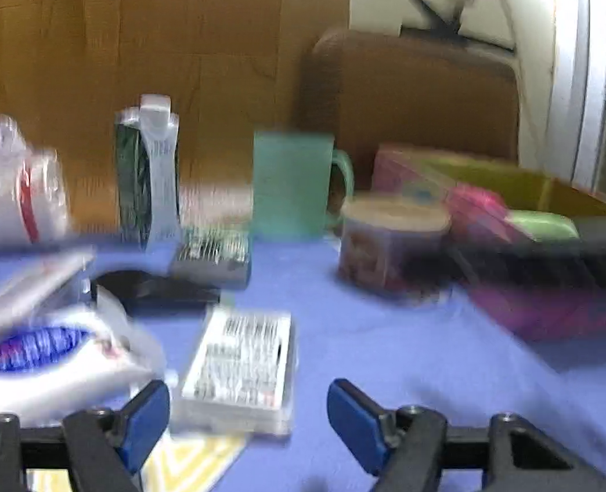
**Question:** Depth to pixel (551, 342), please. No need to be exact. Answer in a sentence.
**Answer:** The z-distance from the camera to pixel (551, 342) is 26 centimetres.

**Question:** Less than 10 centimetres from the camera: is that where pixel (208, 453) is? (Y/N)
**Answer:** N

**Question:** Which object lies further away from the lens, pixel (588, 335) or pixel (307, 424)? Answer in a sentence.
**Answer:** Between pixel (307, 424) and pixel (588, 335), the one that lies farther from the camera is pixel (588, 335).

